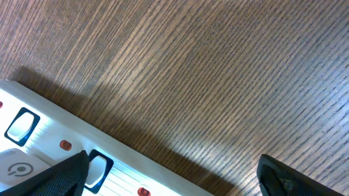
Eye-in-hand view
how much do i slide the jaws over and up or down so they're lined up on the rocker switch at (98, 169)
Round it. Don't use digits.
Left: four centimetres / down: one centimetre.
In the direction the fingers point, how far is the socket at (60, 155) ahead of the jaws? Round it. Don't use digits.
One centimetre.
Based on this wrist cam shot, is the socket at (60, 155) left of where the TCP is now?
Yes.
